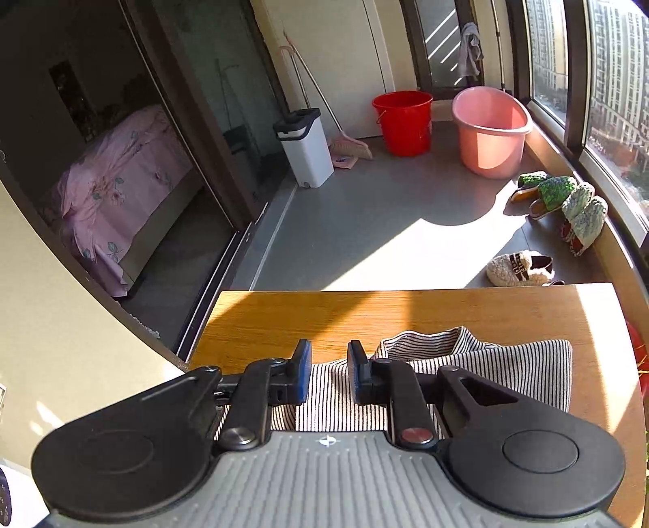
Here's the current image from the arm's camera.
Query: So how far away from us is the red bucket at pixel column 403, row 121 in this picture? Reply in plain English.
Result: Looking through the camera, the red bucket at pixel column 403, row 121 is about 1.351 meters away.
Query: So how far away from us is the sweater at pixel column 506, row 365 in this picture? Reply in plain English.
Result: Looking through the camera, the sweater at pixel column 506, row 365 is about 0.235 meters away.
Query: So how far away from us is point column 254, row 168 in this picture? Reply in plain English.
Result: Looking through the camera, point column 254, row 168 is about 1.557 meters away.
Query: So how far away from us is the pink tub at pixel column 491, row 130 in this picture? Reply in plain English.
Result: Looking through the camera, the pink tub at pixel column 491, row 130 is about 1.020 meters away.
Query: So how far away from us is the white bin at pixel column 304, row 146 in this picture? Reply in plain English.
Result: Looking through the camera, the white bin at pixel column 304, row 146 is about 1.355 meters away.
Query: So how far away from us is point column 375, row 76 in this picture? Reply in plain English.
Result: Looking through the camera, point column 375, row 76 is about 1.450 meters away.
